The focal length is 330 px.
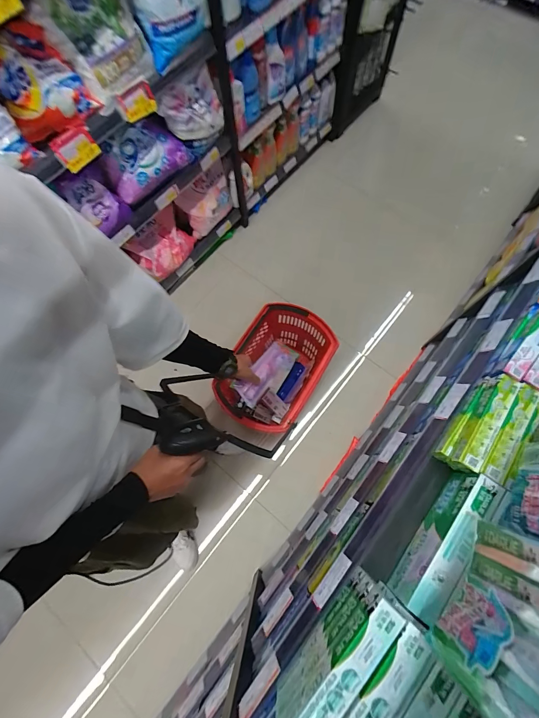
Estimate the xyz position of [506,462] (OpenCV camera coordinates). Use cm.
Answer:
(39.7, 17.2, 54.4)

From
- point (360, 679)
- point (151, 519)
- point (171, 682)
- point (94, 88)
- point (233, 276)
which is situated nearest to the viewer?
point (360, 679)

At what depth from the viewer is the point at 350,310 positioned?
86.69 inches

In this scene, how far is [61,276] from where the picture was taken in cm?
27.5

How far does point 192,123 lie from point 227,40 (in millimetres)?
243

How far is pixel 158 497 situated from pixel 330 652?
1.099ft

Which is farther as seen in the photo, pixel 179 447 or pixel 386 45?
pixel 386 45

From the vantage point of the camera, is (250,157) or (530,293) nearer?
(530,293)

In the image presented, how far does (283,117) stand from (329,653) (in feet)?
5.895

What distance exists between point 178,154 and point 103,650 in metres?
1.873

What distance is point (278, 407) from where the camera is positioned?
1.279 m

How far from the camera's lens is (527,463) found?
0.454 m

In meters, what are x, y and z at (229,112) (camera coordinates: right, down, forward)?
(-0.145, -0.894, 1.181)

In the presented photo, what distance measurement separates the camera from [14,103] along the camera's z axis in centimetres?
76.8

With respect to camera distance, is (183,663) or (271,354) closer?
(271,354)

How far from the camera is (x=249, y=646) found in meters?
0.729

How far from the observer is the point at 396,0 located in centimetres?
146.5

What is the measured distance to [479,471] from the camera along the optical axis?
1.762 feet

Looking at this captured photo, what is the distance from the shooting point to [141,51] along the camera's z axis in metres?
0.872

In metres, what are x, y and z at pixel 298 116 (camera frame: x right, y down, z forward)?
(0.141, -1.161, 1.554)

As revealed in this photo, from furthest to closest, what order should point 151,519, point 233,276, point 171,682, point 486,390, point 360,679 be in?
point 233,276 → point 171,682 → point 151,519 → point 486,390 → point 360,679

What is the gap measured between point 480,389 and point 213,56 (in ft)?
4.064

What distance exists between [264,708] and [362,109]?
269.8cm
